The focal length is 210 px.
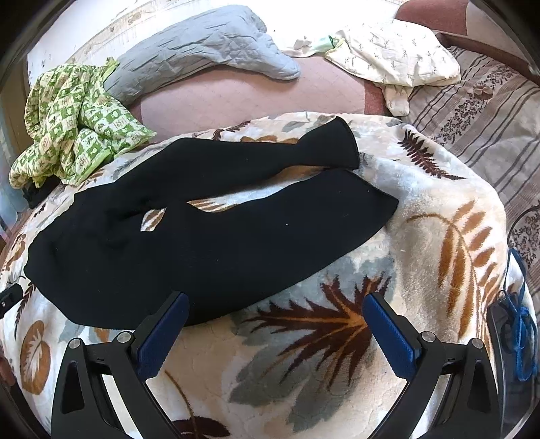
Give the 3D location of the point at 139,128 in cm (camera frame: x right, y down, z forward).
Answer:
(-34.3, -26.1, 39.1)

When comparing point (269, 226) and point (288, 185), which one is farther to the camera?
point (288, 185)

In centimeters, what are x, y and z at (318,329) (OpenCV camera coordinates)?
(3.1, 7.0, 13.7)

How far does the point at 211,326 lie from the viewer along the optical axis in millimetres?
143

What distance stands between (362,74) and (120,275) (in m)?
0.62

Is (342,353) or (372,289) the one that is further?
(372,289)

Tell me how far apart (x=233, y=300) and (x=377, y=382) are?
12.2 cm

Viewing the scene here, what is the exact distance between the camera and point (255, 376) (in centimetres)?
11.5

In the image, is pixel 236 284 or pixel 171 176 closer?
pixel 236 284

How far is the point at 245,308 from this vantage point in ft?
0.50

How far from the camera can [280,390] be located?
108 millimetres

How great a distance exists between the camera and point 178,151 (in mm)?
262

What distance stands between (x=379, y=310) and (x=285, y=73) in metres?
0.49

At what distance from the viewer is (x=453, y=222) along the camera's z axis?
12.2cm

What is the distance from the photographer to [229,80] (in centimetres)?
40.9

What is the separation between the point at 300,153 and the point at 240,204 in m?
0.10

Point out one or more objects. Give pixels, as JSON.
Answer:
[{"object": "cream printed cloth", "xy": [391, 54]}, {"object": "blue cord", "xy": [519, 337]}, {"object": "crumpled green checked cloth", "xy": [74, 121]}, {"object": "striped bedcover", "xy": [499, 111]}, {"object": "grey quilted pillow", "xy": [202, 57]}]

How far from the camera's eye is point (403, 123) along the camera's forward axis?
350 millimetres
